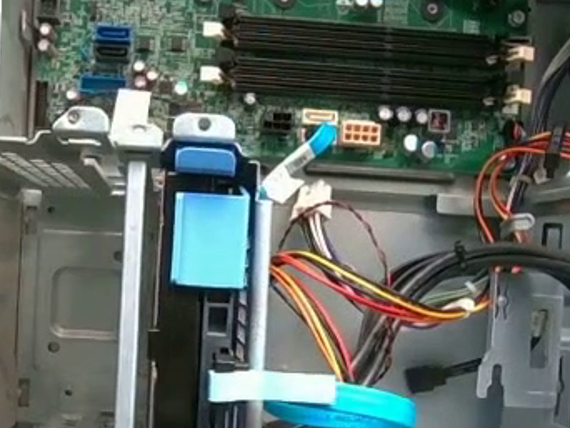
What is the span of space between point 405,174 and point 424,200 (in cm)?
1.8

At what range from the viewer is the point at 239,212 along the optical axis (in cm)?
18.7

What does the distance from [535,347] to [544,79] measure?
0.450 feet

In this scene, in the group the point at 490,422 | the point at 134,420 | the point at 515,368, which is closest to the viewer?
the point at 134,420

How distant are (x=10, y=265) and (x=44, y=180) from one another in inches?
1.81

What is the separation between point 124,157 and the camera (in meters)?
0.187

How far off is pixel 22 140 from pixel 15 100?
129mm

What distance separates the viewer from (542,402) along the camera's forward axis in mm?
305

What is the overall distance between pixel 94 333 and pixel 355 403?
18.5 centimetres

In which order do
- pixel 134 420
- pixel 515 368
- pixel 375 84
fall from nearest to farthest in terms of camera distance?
1. pixel 134 420
2. pixel 515 368
3. pixel 375 84

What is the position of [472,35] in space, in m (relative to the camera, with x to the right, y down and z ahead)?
(0.092, -0.088, 0.349)

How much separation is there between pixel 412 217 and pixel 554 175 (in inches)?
2.73

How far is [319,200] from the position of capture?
33.6cm

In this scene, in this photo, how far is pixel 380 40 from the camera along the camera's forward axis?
34.2 cm

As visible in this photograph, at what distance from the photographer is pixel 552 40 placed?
372 millimetres

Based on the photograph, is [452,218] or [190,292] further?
[452,218]

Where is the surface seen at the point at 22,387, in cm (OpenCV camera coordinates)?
(-13.3, 8.7, 31.4)

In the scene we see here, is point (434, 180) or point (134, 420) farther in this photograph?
point (434, 180)

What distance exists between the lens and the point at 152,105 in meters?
0.323

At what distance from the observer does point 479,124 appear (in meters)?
0.354

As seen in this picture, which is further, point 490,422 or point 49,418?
point 490,422

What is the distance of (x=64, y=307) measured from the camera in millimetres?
324

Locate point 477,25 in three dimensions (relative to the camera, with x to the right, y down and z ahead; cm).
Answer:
(9.6, -9.4, 35.6)
